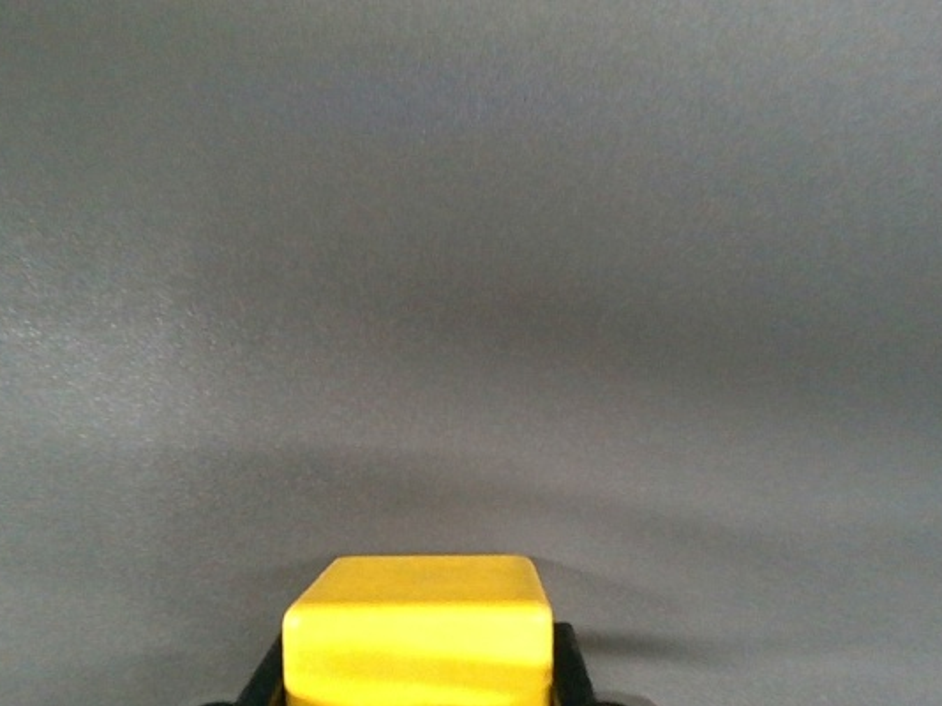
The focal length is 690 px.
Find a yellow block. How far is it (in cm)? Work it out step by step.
Location: (415, 653)
Edges: (288, 701), (549, 701)
Span in pixels = 549 − 288 = 261 px
Real span ≈ 4.7 cm
Depth = focal length × real span / span in pixels = 690 × 4.7 / 261 = 12.4 cm
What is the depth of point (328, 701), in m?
0.124
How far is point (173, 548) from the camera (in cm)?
17.3
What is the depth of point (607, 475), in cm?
17.6
